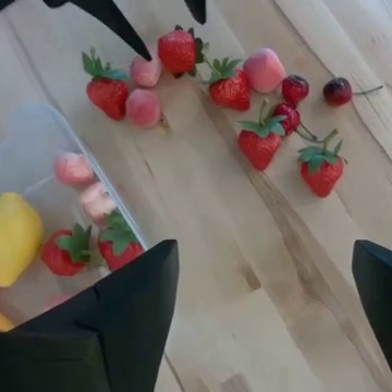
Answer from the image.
How far forward until the jaws are level with the yellow lemon at x=6, y=238?
A: 6.9 in B: 4.4 in C: 11.0 in
B
For alignment with the yellow lemon at x=6, y=238, what lateral step should the arm take?
A: 6.6 in to the left B: 6.6 in to the right
A
